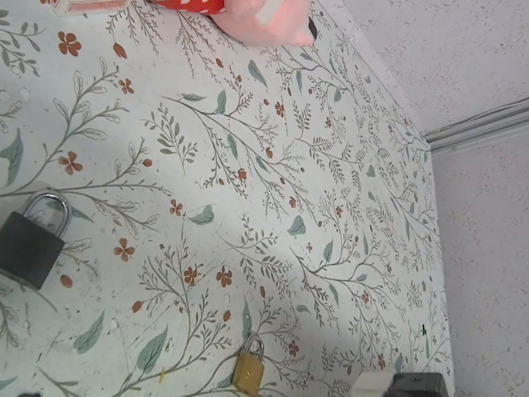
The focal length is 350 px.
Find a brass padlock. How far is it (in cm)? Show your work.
Position in the image: (247, 379)
Endpoints: (243, 392), (257, 337)
Size in pixels = sqrt((257 - 243)^2 + (392 - 337)^2) = 57 px
Actual size ≈ 4.5 cm
Depth = focal length * actual size / size in pixels = 350 * 4.5 / 57 = 27.6 cm
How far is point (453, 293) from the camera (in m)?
0.685
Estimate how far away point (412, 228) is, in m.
0.603
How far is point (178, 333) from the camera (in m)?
0.255
